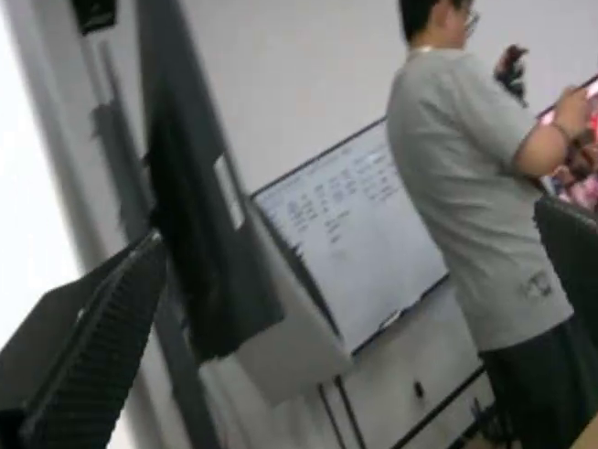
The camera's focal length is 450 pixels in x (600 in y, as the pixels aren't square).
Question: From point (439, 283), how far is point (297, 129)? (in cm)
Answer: 129.8 centimeters

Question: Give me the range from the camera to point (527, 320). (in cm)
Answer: 107.3 centimeters

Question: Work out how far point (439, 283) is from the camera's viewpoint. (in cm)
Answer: 307.3 centimeters

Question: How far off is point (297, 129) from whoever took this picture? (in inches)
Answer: 127.8 inches

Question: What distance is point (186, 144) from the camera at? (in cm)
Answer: 67.1 centimeters

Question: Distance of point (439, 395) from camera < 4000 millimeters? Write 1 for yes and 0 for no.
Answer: 1

